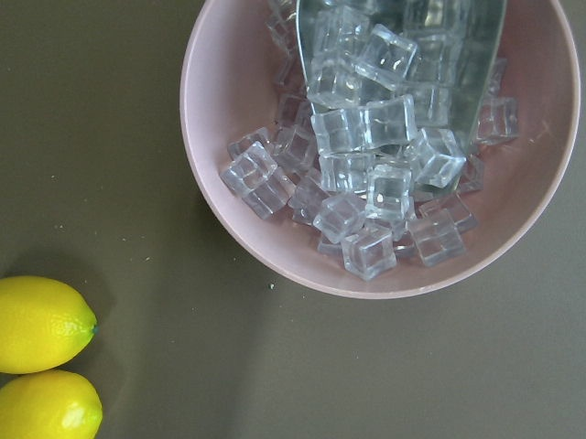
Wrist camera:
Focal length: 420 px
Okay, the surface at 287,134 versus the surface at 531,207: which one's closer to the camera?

the surface at 531,207

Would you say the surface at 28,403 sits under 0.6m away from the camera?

yes

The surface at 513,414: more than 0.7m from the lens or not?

no

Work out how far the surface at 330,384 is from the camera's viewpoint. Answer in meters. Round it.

~0.33m

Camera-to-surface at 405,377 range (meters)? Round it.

~0.32m

